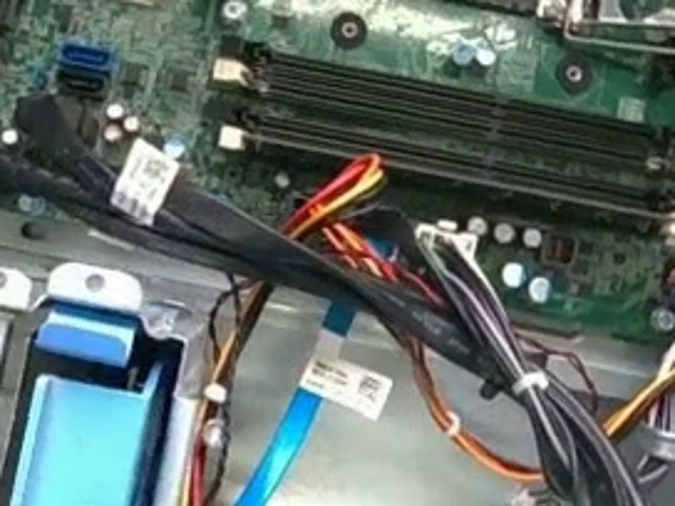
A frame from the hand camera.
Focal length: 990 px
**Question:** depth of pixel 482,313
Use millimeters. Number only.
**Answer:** 269

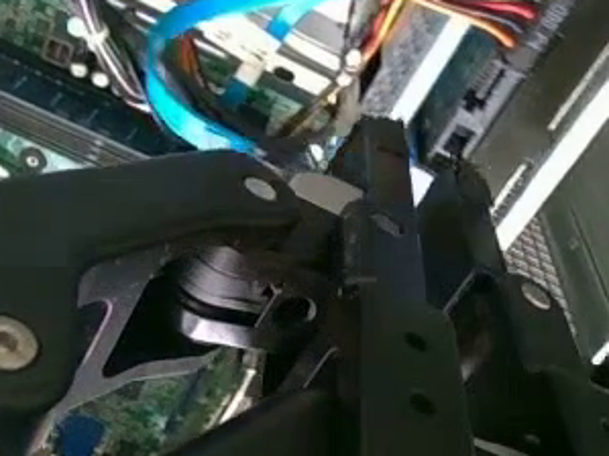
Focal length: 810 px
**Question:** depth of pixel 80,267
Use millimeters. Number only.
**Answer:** 84

